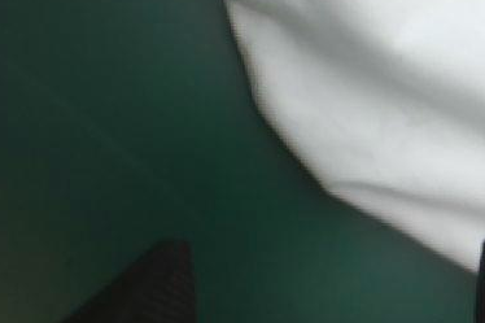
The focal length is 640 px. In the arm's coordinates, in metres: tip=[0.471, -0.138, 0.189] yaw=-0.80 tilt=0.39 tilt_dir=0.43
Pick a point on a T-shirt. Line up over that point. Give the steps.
T-shirt: pixel (470, 31)
Where the gripper would land: (299, 212)
Error right in the image ~ 0.056 m
Error up in the image ~ 0.058 m
Image right, in the arm's axes = (cos(yaw), sin(yaw)) = (cos(-0.80), sin(-0.80)) = (0.697, -0.717)
Image up, in the arm's axes = (-sin(yaw), cos(yaw)) = (0.717, 0.697)
Move = error right * image right + error up * image up = 0.056 * (0.697, -0.717) + 0.058 * (0.717, 0.697) = (0.081, 0.000) m
Goal = tip + move = (0.471, -0.138) + (0.081, 0.000) = (0.552, -0.138) m
Distance to move = sqrt(0.081**2 + 0.000**2) = 0.081 m
Lined up before the move (within 0.02 m)? 0.081 >= 0.02, so no
